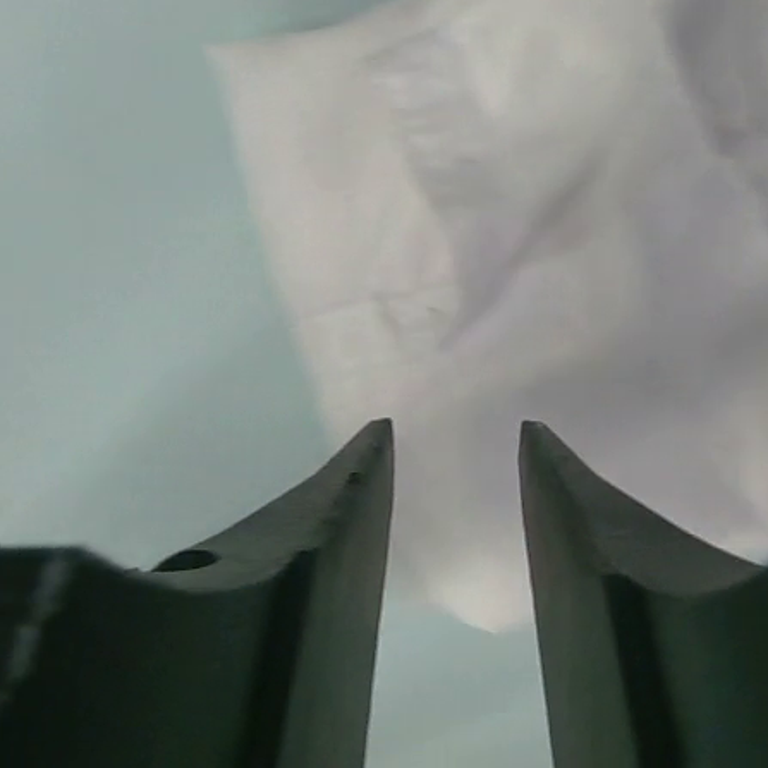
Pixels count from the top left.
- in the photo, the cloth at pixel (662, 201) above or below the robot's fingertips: above
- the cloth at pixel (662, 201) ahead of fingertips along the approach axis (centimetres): 14.1
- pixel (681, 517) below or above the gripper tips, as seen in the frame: below
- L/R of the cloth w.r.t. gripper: right
